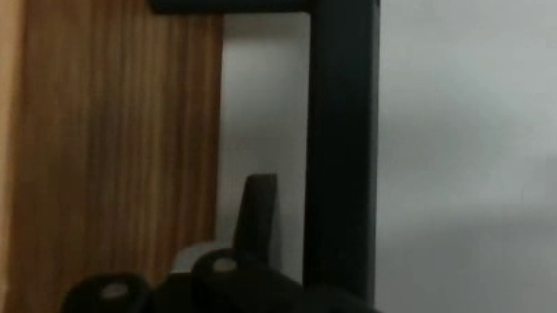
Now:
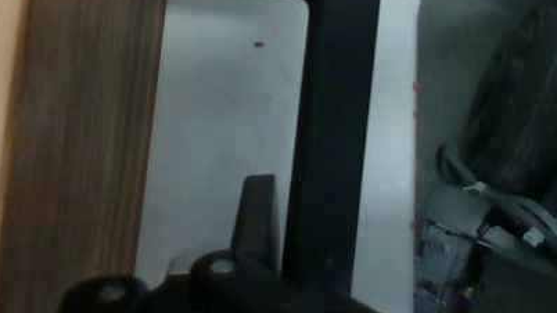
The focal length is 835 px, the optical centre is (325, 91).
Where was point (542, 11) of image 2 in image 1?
out of view
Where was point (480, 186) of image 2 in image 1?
out of view
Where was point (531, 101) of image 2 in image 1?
out of view
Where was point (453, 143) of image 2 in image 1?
out of view
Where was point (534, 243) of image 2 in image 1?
out of view
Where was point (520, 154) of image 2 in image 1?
out of view
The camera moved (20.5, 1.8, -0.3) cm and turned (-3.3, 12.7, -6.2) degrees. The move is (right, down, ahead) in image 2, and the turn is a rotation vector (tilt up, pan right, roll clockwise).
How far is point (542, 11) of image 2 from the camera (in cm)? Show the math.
Match in image 1: out of view, so can't triangulate
Depth ≈ 63.4 cm
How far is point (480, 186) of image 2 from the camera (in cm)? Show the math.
Match in image 1: out of view, so can't triangulate
Depth ≈ 66.2 cm
